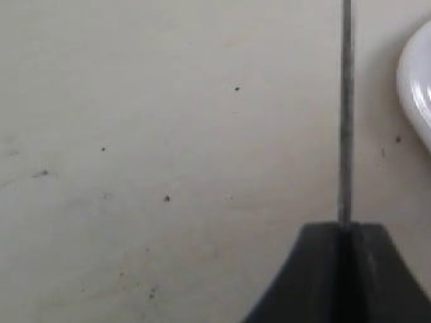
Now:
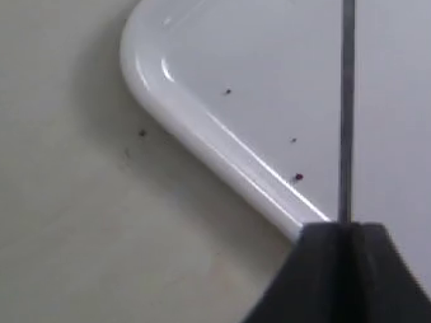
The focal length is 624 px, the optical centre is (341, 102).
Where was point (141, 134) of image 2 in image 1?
[397, 140]
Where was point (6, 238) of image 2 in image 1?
[282, 200]
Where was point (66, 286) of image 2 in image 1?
hidden
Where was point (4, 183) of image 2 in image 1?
[289, 154]
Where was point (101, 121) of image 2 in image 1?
[369, 121]
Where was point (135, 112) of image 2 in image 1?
[397, 120]
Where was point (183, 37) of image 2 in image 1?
out of view
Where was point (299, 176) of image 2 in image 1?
out of view
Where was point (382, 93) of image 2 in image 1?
out of view
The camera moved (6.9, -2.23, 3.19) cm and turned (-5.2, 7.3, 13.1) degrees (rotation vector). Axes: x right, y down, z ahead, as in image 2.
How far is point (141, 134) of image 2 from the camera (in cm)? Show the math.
Same point in image 1: (397, 140)
Lens distortion: small
Corrected for the turn = (397, 140) rotated by (5.2, -7.3, -13.1) degrees = (319, 79)
Shift in x = 319 − 141 = 178 px
Pixels from centre = 319 − 341 = -22 px
Depth = (focal length × move right − pixels from centre × move ahead) ÷ shift = (624 × 6.9 − (-22) × 3.19) ÷ 178 = (4305.6 − (-70.18)) ÷ 178 = 4375.78 ÷ 178 = 24.6 cm
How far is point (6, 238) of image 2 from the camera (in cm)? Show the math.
Same point in image 1: (282, 200)
Lens distortion: too large to triangulate
Depth by eye ≈ 22.3 cm
